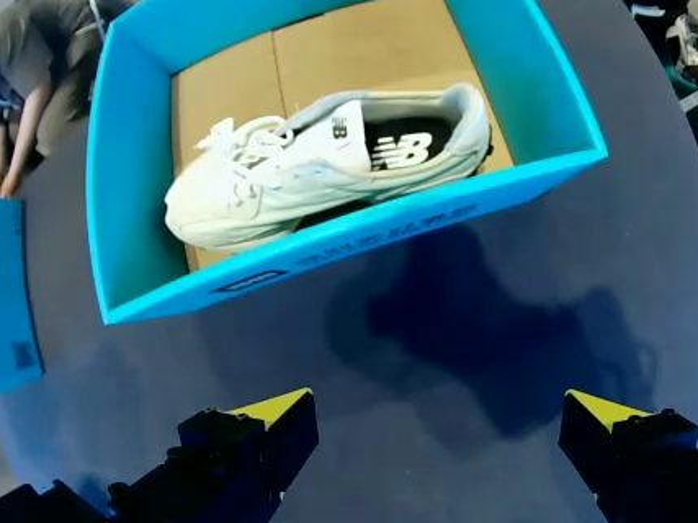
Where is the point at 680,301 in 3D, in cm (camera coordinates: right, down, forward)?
(40.0, 4.9, 27.4)

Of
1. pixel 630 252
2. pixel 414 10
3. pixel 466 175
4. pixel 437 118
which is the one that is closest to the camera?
pixel 466 175

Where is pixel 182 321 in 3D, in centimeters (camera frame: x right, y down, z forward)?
(-18.9, 6.2, 34.8)

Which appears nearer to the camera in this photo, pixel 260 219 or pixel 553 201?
pixel 260 219

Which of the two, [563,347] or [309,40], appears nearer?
[563,347]

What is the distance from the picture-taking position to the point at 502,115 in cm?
29.2

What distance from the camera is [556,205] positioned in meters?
0.303

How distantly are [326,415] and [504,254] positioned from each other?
0.241m

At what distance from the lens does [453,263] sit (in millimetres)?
314

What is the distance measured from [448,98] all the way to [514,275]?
182 mm

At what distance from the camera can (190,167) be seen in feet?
0.937

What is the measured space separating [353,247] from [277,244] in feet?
0.306

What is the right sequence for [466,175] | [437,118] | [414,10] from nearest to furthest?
[466,175] → [437,118] → [414,10]

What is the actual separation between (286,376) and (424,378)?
0.137m

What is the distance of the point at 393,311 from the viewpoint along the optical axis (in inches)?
12.58

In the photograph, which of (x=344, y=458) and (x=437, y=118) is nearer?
(x=437, y=118)

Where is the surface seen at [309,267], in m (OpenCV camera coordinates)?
(-0.036, 0.005, 0.312)

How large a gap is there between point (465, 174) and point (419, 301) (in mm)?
132

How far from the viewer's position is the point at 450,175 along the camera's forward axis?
0.771ft

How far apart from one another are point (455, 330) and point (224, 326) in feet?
0.767

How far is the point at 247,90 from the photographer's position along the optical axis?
13.62 inches

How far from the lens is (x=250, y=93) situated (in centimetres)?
34.5

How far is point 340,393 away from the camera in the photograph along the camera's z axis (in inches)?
12.69
